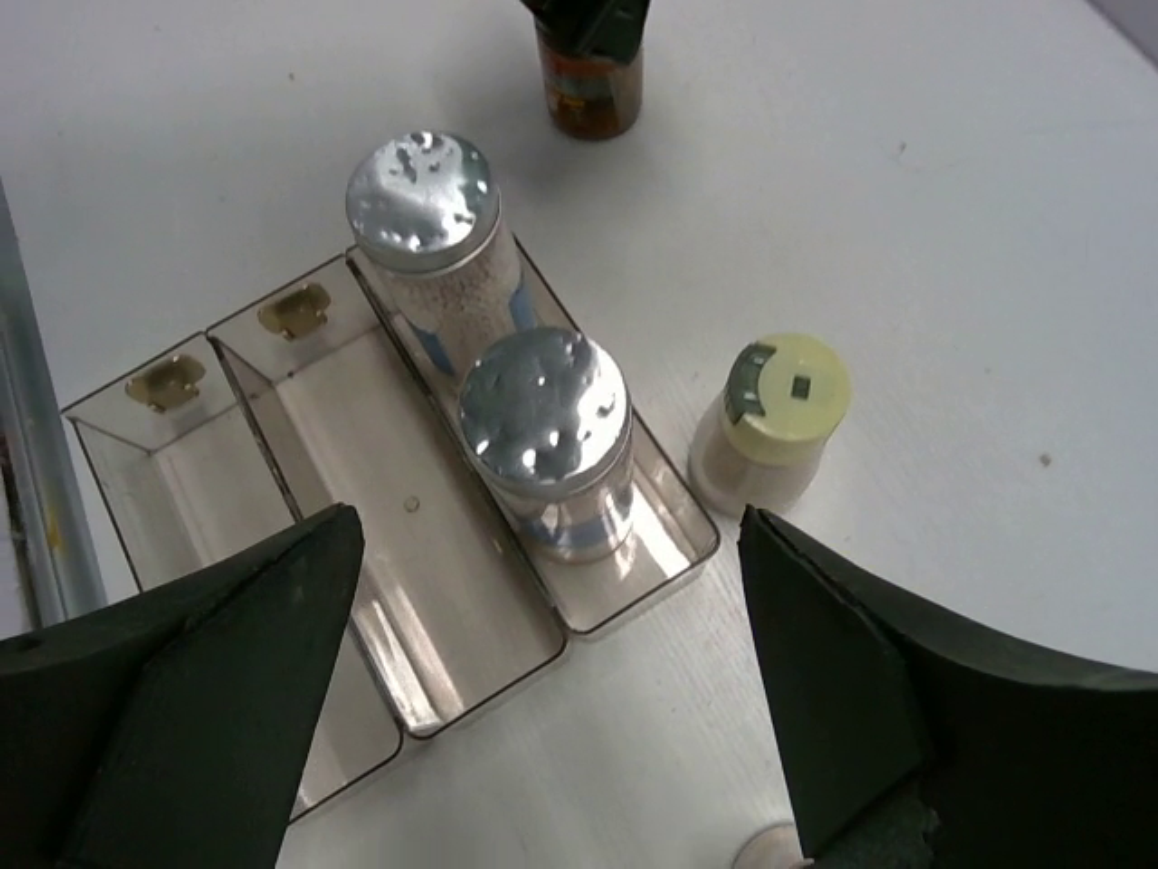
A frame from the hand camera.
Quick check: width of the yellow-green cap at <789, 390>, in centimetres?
4.5 cm
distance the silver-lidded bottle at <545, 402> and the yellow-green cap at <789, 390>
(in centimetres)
10.4 cm
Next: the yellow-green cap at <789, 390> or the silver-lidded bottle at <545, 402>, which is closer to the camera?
the silver-lidded bottle
